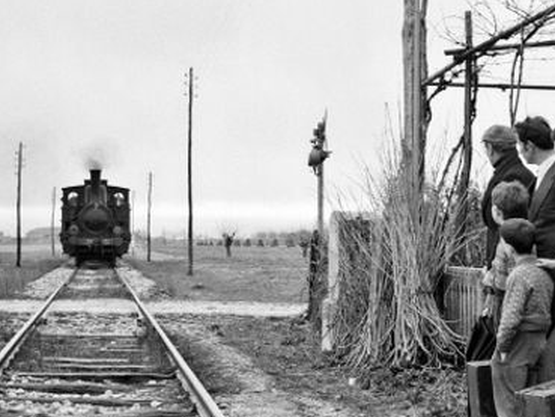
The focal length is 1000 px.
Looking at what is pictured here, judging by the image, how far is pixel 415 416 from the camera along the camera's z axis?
287 inches

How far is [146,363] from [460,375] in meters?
3.73

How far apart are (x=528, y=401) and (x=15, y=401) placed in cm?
421

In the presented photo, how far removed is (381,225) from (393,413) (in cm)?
228

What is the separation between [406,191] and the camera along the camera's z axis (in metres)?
8.95

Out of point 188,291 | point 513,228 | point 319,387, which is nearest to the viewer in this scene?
point 513,228

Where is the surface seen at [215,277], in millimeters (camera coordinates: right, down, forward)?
(-2081, 2344, 33923)

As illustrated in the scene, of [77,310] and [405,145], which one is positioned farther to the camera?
[77,310]

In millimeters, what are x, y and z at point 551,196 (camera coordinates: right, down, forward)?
(1588, -70, 5718)

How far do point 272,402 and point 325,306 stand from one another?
2716 millimetres

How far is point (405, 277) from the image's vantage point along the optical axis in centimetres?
887

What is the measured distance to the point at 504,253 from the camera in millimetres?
5924

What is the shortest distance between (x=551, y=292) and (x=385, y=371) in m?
3.49

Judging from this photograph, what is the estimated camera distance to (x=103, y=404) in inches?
303

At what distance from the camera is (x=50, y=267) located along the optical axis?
1629 inches

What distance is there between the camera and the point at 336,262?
10.4m

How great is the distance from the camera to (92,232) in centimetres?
4025

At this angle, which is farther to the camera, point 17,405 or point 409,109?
point 409,109

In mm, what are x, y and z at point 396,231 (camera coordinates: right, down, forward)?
(1080, 205, 9020)

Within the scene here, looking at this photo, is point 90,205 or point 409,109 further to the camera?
point 90,205

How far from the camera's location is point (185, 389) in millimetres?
8288

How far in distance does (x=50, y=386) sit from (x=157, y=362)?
7.44 feet

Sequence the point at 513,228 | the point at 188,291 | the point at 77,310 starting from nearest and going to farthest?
the point at 513,228 < the point at 77,310 < the point at 188,291
